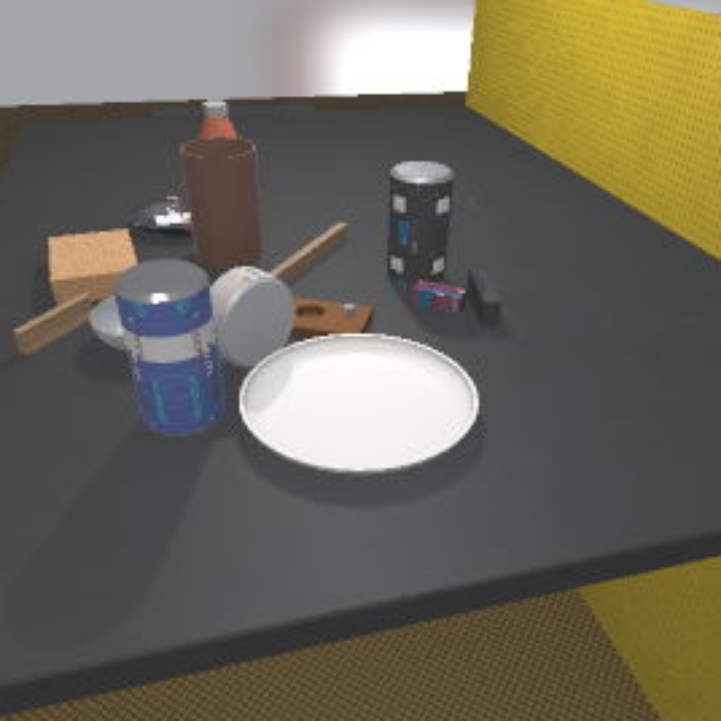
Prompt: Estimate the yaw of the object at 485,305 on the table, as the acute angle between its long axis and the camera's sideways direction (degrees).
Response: 85 degrees

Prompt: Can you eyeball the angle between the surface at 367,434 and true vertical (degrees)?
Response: 90 degrees

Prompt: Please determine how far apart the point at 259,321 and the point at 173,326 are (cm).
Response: 12.4 cm

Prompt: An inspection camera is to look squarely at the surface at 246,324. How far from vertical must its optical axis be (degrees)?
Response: 90 degrees

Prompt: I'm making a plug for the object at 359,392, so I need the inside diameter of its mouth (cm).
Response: 18.9 cm

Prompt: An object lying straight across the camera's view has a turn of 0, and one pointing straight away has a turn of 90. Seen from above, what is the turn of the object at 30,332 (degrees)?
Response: 64 degrees

